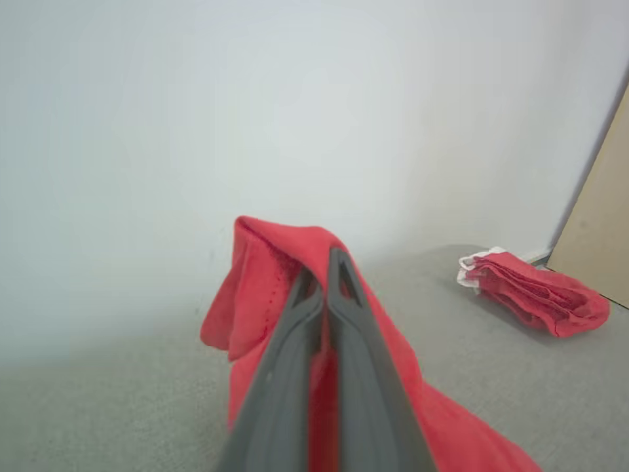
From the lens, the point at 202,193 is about 42 centimeters away.
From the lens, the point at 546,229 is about 112 centimeters away.
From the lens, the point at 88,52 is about 31 centimeters away.
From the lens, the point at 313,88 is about 45 centimeters away.
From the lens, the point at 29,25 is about 28 centimeters away.
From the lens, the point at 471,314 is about 36 centimeters away.
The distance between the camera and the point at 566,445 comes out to 22 centimeters.
